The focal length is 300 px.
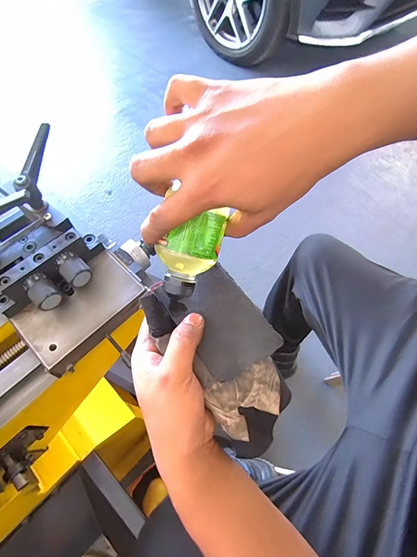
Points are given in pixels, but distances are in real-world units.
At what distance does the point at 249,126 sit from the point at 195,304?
163 millimetres

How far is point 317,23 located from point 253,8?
1.530 feet

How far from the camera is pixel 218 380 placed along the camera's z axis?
263 mm

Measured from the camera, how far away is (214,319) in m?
0.284

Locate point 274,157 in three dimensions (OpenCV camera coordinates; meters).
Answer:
(0.041, -0.075, 0.185)

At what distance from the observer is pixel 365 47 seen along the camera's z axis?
163.0 cm

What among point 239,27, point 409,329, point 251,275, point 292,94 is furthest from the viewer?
point 239,27

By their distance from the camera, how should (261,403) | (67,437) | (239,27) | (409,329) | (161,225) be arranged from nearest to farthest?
(161,225), (261,403), (409,329), (67,437), (239,27)

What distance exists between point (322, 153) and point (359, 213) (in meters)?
1.301

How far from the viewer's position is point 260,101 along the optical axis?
0.187 metres

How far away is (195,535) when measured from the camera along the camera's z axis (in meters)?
0.243

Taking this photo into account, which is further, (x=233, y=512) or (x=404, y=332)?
(x=404, y=332)

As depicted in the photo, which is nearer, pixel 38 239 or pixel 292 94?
pixel 292 94

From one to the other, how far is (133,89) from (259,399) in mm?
2000

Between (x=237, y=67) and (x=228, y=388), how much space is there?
2.103 meters

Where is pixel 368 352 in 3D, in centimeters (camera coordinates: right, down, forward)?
(25.1, 11.5, 46.5)

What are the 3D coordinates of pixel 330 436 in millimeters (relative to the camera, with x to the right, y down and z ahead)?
(381, 490, 923)

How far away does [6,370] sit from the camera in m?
0.367

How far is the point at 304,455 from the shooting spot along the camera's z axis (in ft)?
2.885

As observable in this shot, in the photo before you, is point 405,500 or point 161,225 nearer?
point 161,225

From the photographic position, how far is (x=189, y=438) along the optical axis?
239 mm

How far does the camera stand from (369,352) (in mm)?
464

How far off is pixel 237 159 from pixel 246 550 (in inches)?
11.85
